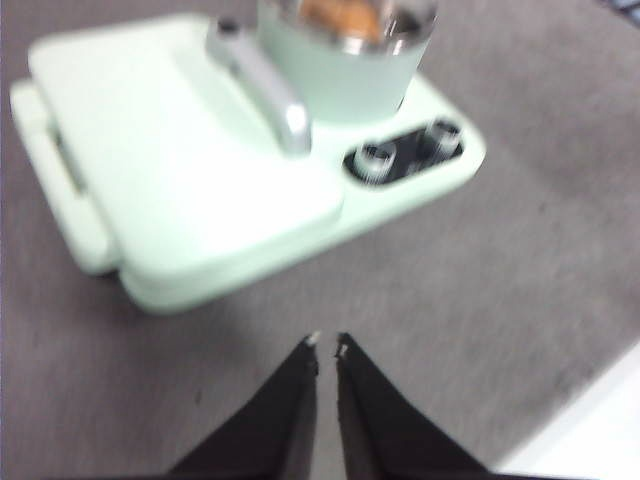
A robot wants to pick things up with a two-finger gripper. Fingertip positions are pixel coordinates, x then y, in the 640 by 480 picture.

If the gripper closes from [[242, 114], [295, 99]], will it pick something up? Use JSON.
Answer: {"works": true}

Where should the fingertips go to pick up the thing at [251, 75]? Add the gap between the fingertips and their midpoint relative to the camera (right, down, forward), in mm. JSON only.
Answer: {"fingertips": [[237, 129], [311, 100]], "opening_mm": 71, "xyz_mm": [-41, -100, 358]}

